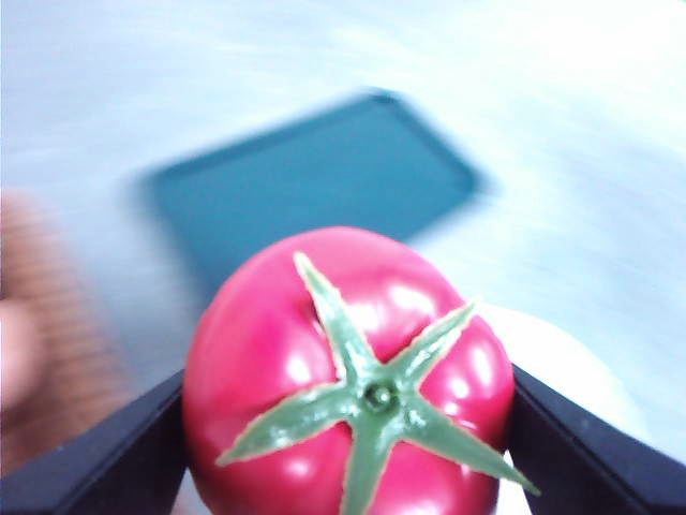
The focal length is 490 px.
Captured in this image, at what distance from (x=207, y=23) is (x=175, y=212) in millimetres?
254

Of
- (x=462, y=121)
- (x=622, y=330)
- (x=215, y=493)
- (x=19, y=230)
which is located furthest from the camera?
(x=462, y=121)

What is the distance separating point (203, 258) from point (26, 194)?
13.5 cm

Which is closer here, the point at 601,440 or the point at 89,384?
the point at 601,440

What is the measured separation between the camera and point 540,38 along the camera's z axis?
62.7 cm

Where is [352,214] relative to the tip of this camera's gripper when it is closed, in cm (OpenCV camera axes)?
(0.0, -6.6, 27.6)

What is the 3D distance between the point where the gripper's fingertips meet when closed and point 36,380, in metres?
0.212

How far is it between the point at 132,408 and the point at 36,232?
0.912ft

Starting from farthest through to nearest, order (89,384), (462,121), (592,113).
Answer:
(592,113)
(462,121)
(89,384)

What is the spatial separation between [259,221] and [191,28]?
256 mm

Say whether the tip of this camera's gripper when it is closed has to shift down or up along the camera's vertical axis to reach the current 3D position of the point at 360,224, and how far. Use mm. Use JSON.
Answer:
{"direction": "up", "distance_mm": 57}

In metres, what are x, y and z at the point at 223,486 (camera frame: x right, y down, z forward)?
(-0.027, 0.048, 0.104)

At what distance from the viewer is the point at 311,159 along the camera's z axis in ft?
1.400

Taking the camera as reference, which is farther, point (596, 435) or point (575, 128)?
point (575, 128)

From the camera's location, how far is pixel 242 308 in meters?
0.109

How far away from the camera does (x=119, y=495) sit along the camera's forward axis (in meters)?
0.085

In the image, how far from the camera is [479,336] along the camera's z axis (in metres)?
0.113

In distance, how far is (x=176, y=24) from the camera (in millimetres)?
498

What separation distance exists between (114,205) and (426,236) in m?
0.242

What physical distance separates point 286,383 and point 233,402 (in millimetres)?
12

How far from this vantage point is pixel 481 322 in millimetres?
119

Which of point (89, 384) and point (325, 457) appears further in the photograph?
point (89, 384)

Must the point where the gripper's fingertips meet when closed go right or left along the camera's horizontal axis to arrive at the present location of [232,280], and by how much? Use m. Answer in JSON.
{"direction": "left", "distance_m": 0.031}

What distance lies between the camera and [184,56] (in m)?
0.472

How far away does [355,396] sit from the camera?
3.88 inches

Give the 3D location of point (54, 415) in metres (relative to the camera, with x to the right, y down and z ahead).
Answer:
(-0.155, 0.083, 0.256)

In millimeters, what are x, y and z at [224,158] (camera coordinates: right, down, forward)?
(-105, -83, 407)
